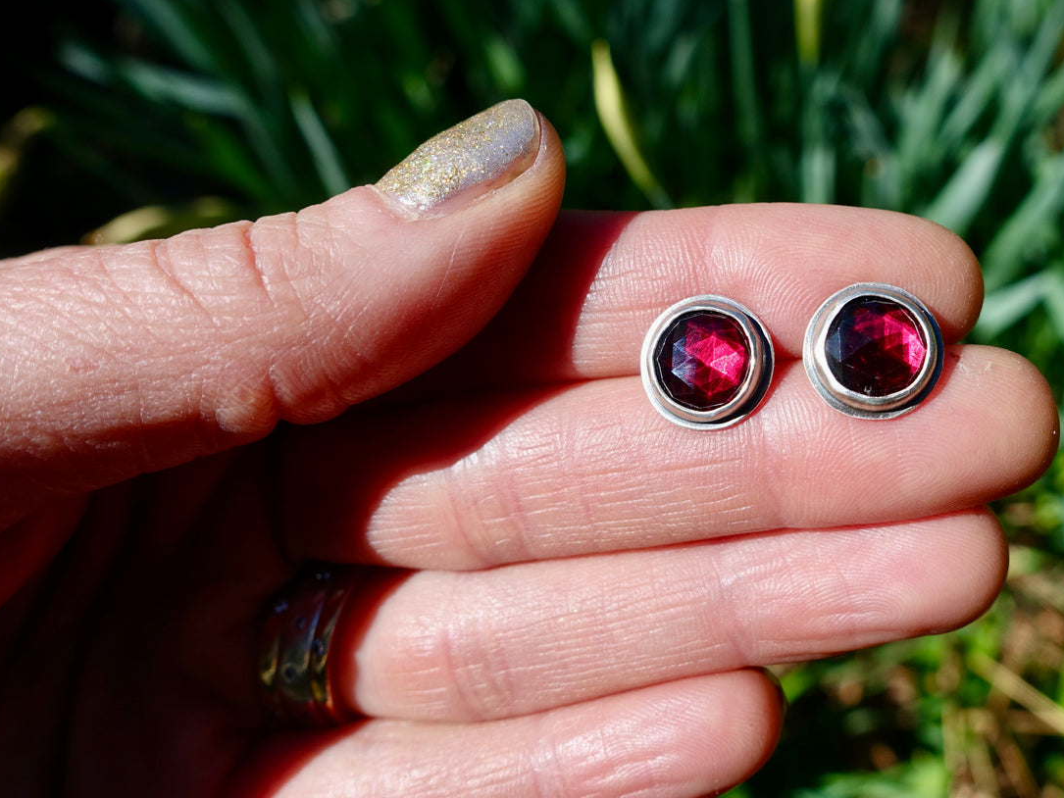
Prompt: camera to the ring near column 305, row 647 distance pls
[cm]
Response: ~11.7 cm.

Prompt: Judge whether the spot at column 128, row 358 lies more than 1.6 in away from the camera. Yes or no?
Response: Yes.

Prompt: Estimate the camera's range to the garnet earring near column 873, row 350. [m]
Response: ~0.103 m.

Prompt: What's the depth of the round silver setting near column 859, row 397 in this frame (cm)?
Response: ~10.3 cm.

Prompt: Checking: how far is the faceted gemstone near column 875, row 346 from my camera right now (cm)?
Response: ~10.3 cm.

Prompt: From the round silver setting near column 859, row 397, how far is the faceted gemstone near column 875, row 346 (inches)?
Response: ~0.2 in.

